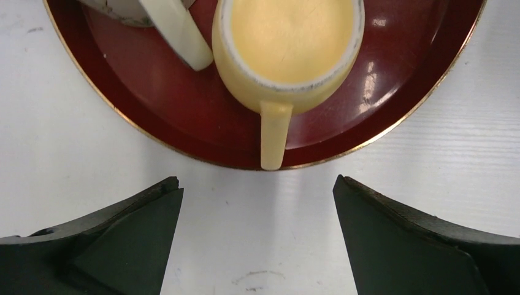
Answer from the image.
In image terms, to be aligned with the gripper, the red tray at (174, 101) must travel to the right.
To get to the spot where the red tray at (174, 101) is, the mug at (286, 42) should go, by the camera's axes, 7.9 cm left, 0.3 cm down and 10.6 cm forward.
